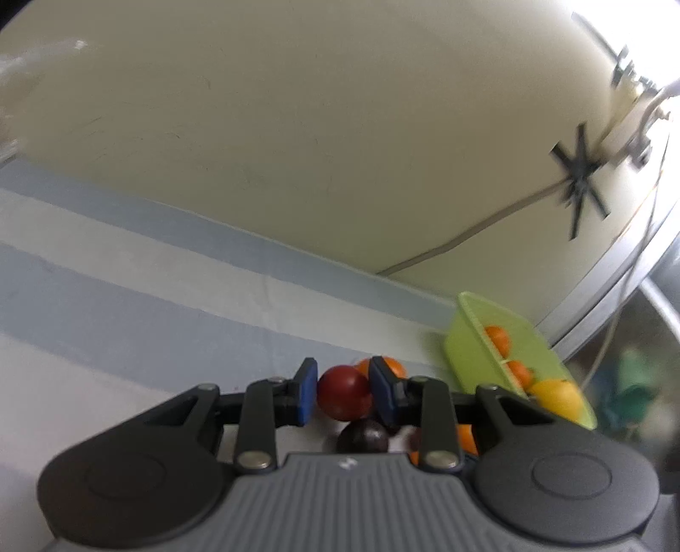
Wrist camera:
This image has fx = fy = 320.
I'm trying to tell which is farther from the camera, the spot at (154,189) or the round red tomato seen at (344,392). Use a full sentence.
Looking at the spot at (154,189) and the round red tomato seen at (344,392), the one further back is the spot at (154,189).
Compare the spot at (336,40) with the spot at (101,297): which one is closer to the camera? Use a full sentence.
Out of the spot at (336,40) and the spot at (101,297), closest to the camera is the spot at (101,297).
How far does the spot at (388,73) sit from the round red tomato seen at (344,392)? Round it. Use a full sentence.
The vector from the round red tomato seen at (344,392) to the spot at (388,73) has a length of 25 cm.
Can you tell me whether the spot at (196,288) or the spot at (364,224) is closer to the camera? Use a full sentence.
Between the spot at (196,288) and the spot at (364,224), the one closer to the camera is the spot at (196,288).
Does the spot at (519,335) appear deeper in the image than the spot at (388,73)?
Yes.
